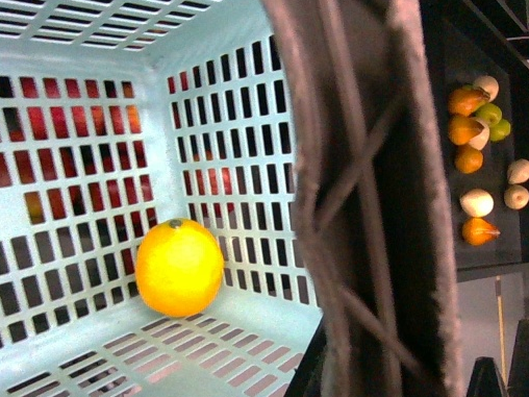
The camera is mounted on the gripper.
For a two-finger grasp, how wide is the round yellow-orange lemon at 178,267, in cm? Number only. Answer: 6.3
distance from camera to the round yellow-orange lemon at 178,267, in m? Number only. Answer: 0.297
